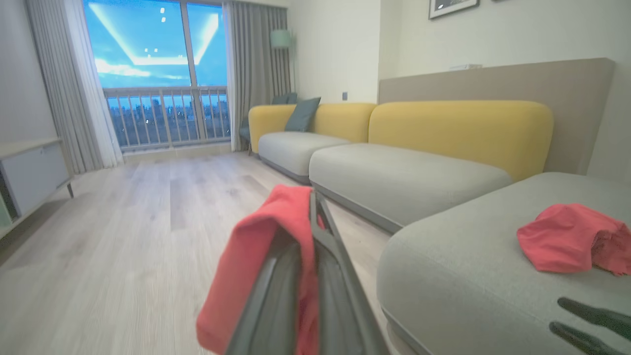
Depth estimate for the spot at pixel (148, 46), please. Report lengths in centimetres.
Estimated at 329.8 cm.
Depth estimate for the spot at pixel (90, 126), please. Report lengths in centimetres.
Estimated at 286.7 cm.
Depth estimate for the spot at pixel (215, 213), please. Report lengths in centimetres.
Estimated at 164.9 cm.
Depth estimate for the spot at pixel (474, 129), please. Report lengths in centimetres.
Estimated at 139.3 cm.
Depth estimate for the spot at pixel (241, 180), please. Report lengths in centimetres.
Estimated at 236.9 cm.
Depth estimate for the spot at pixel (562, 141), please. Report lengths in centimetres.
Estimated at 122.8 cm.
